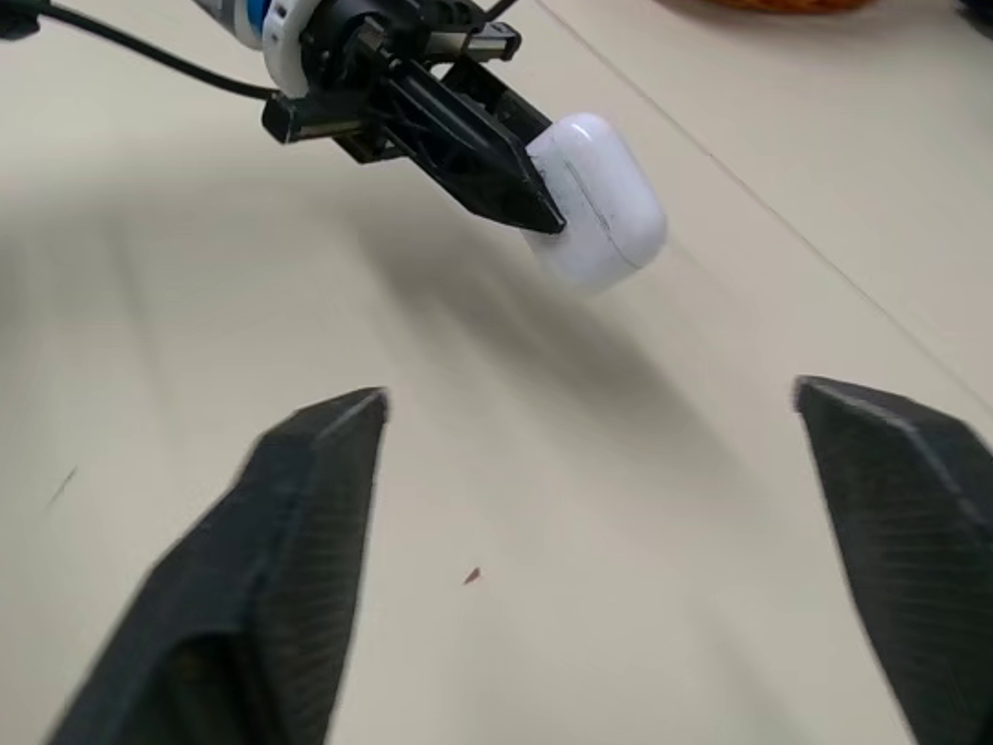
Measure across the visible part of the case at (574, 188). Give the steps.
Physical size ≈ 5.4 cm
Edge pixels: (543, 133), (626, 278)
Size in the image = √((626 - 543)² + (278 - 133)²) = 167 px
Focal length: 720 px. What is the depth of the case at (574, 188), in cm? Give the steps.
Depth = focal length · physical size / size in the image = 720 · 5.4 / 167 = 23.3 cm
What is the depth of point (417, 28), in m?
0.23
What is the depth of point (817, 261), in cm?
36.6
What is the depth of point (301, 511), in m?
0.07
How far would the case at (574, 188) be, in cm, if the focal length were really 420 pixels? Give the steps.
Depth = focal length · physical size / size in the image = 420 · 5.4 / 167 = 13.6 cm
